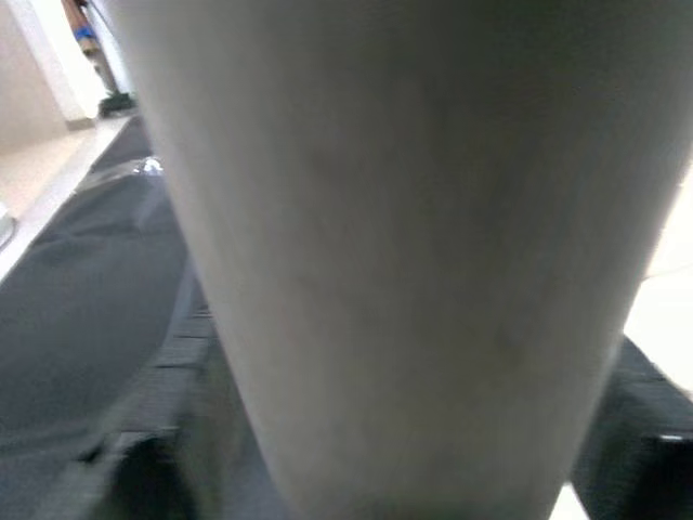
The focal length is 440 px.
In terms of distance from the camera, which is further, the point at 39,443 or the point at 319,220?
the point at 39,443

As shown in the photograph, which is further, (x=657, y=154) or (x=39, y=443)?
(x=39, y=443)

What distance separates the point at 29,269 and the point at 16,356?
100mm

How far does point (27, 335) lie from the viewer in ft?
0.90

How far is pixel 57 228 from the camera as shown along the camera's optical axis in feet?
1.26

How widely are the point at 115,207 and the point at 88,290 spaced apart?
4.83 inches

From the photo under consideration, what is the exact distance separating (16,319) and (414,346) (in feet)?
1.10

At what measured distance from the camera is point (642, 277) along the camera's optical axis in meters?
0.05

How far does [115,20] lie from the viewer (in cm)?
3.9

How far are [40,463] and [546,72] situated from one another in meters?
0.26

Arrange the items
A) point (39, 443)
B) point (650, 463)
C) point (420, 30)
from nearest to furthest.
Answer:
point (420, 30) → point (650, 463) → point (39, 443)

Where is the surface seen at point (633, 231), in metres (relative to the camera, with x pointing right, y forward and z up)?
(0.027, 0.041, 0.002)

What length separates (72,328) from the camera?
0.904 ft

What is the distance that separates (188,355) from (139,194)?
0.40 metres

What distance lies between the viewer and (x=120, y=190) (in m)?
0.43

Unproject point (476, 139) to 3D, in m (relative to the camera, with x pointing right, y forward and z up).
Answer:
(0.010, 0.034, 0.009)

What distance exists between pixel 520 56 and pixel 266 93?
19 millimetres

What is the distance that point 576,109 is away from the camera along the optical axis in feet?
0.11

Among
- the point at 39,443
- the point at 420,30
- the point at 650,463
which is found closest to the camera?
the point at 420,30

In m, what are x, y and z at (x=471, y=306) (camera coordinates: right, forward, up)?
(0.012, 0.040, -0.005)

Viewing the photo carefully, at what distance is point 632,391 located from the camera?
0.06m

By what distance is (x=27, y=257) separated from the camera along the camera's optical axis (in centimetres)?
35.0
